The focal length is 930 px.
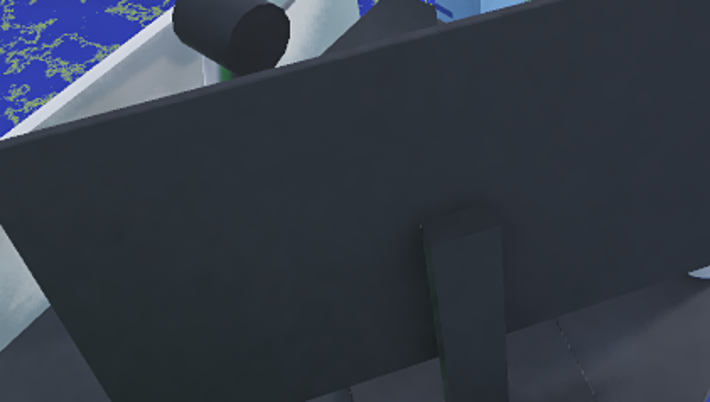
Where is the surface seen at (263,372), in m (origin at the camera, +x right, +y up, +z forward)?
(-0.072, -0.138, 0.780)

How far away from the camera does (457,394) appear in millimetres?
837

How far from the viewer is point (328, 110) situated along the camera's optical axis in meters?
0.60

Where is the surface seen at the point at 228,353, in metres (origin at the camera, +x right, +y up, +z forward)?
(-0.097, -0.118, 0.750)

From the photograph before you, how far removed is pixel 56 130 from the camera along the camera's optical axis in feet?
1.84

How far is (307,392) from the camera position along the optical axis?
0.82 metres

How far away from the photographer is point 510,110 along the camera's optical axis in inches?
25.28

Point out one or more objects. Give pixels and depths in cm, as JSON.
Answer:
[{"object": "monitor", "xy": [400, 206], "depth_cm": 68.3}]

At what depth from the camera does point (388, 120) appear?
2.033 ft

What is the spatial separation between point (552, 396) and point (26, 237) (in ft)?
1.66

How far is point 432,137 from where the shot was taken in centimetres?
64.1

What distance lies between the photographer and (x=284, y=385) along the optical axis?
80.1 cm

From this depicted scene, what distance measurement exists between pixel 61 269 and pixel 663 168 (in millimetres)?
455
